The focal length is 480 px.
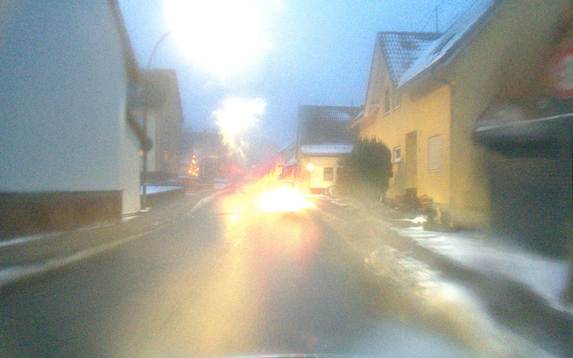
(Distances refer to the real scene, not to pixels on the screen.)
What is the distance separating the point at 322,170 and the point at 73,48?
27.3 meters

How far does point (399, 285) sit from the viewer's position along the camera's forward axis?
712cm

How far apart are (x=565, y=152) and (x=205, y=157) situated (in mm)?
46504

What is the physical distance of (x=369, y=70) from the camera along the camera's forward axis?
2315 cm

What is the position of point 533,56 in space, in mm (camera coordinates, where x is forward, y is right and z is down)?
(9537, 4787, -2253)

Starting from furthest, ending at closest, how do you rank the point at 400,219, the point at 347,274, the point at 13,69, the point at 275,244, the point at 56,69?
the point at 275,244, the point at 400,219, the point at 56,69, the point at 13,69, the point at 347,274

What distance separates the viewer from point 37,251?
367 inches

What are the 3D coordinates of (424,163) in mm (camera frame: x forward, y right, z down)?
(17444, 4841, -442)

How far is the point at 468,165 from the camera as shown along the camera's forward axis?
14.4 meters

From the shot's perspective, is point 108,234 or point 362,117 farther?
point 362,117

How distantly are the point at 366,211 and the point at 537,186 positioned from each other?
10.5 meters

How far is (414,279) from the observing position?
7.19 meters

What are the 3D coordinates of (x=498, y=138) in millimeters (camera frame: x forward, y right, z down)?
(9861, 4241, -724)

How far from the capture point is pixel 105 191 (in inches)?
526

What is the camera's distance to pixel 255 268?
8084 mm

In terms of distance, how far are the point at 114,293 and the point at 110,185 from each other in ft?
25.9

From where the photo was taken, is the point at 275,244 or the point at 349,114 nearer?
the point at 275,244

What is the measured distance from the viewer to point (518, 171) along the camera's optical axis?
9991mm

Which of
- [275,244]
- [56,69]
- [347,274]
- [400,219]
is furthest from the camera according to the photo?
[275,244]

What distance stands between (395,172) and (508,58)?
25.2 ft

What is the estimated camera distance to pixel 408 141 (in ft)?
64.3

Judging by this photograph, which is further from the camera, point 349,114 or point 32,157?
point 349,114

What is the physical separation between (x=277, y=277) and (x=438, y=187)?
10.1 m
